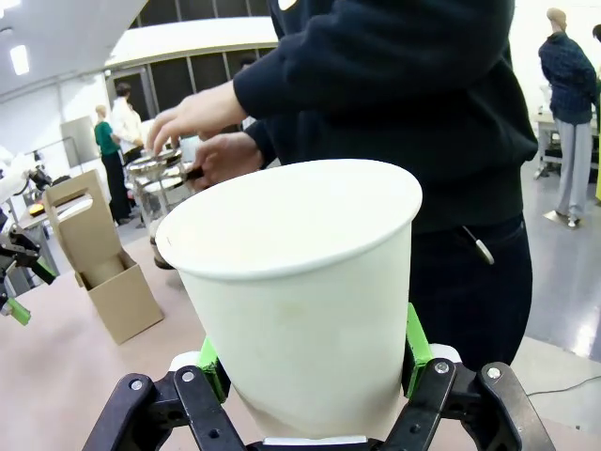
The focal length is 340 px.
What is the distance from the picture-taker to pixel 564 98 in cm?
192.3

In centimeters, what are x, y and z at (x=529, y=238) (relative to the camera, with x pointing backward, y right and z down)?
(-214.0, 168.2, 3.5)

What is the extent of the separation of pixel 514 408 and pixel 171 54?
271.15 inches

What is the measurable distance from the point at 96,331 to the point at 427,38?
0.558m

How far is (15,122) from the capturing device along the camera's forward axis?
4.076 metres

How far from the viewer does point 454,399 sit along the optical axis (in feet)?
0.282

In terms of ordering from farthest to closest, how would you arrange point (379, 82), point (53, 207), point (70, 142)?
point (70, 142), point (53, 207), point (379, 82)

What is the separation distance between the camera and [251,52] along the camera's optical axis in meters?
6.591

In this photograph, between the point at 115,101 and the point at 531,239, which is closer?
the point at 531,239

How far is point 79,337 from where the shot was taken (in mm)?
433

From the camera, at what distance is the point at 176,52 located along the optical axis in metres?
5.502

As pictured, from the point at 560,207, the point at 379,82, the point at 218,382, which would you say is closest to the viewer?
the point at 218,382

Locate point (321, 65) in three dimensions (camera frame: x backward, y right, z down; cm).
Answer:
(-27.0, 1.8, -14.4)

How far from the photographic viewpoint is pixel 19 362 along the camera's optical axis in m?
0.380

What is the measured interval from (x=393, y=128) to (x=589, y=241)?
8.372 feet

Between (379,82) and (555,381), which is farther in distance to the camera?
(555,381)

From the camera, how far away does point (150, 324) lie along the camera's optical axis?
1.447ft

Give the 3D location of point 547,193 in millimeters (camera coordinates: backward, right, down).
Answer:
(-2798, 2480, -405)

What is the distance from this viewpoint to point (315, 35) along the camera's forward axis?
0.864 ft

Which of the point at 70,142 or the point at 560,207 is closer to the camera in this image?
the point at 560,207

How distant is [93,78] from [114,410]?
262.77 inches

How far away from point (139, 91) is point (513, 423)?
675.6cm

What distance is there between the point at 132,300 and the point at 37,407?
0.677 ft
